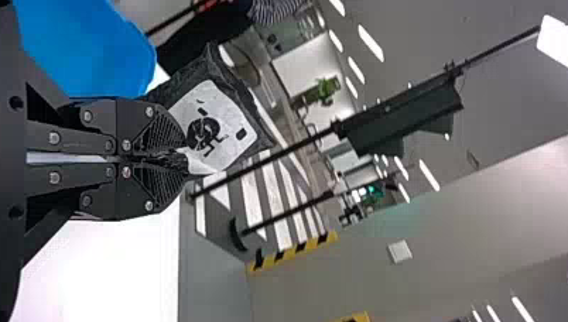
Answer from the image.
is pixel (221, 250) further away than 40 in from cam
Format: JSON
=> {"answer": true}
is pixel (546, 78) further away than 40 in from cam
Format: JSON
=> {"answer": true}
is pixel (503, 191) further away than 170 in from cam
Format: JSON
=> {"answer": false}
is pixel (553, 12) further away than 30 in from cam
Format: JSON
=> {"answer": true}
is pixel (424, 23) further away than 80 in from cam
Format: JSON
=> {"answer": true}
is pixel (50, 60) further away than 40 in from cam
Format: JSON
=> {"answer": false}
